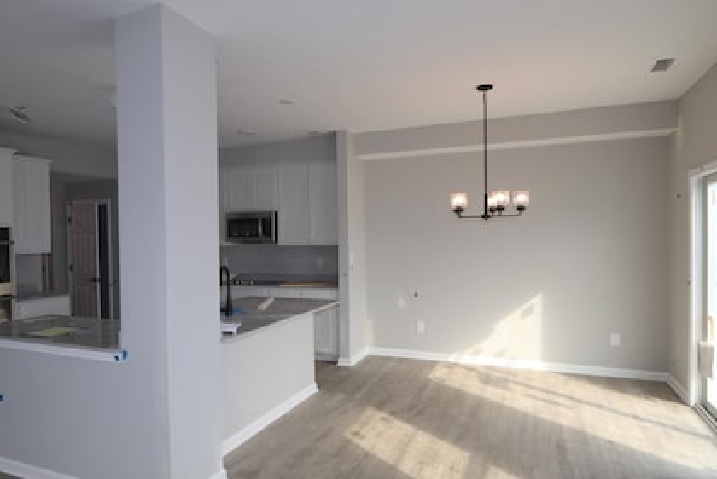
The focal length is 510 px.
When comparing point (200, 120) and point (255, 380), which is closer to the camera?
point (200, 120)

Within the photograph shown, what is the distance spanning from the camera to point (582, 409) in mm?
4475

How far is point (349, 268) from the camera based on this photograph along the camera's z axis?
5.71 meters

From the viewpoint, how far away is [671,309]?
520 cm

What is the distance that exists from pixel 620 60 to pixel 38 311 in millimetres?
5673

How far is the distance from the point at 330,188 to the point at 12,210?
11.3 ft

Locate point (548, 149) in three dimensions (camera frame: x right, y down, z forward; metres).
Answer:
(1.90, -0.92, 5.55)

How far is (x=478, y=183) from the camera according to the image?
575 cm

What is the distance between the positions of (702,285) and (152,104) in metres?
4.38

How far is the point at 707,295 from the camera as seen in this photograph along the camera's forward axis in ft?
14.6

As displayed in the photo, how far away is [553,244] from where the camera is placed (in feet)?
18.2

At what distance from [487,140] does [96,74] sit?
388cm

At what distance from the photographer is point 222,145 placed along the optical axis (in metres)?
6.38

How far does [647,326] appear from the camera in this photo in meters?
5.33

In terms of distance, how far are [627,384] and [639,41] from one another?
3216 mm

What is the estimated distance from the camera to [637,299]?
17.5 feet

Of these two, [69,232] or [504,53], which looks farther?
[69,232]

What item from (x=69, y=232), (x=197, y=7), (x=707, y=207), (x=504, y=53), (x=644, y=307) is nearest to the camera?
(x=197, y=7)

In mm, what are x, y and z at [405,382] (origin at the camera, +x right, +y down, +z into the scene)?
(430, 1411, 5111)

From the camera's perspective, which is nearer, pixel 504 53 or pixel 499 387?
pixel 504 53

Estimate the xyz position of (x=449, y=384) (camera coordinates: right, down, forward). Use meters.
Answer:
(0.85, 1.40, 5.09)

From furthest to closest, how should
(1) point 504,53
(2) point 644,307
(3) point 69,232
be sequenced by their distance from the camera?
1. (3) point 69,232
2. (2) point 644,307
3. (1) point 504,53

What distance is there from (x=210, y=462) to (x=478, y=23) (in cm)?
292
